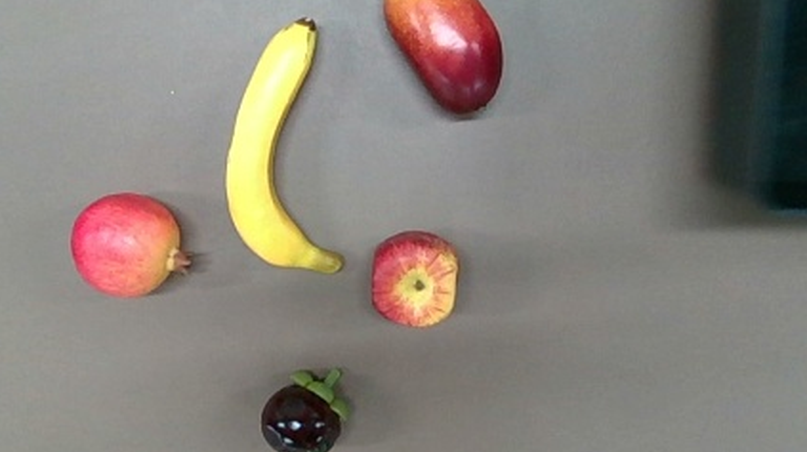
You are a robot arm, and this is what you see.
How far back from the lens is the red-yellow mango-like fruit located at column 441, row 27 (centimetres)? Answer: 49.3 centimetres
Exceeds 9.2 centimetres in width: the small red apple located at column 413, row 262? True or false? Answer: false
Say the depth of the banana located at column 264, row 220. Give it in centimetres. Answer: 54.3 centimetres
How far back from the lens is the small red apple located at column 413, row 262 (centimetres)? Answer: 51.4 centimetres
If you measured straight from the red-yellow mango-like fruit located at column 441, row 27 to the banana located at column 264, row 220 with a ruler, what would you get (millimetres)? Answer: 185 millimetres
